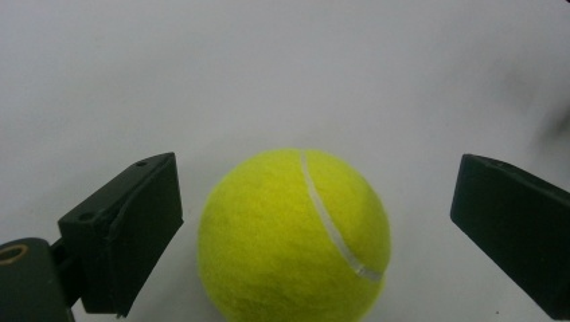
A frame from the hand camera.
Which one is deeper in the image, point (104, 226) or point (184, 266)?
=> point (184, 266)
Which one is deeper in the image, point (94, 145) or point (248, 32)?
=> point (248, 32)
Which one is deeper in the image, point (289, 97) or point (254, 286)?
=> point (289, 97)
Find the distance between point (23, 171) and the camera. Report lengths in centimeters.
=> 12.7 centimetres
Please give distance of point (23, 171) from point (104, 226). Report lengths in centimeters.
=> 10.2 centimetres
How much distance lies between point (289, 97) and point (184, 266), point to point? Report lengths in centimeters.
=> 10.9 centimetres
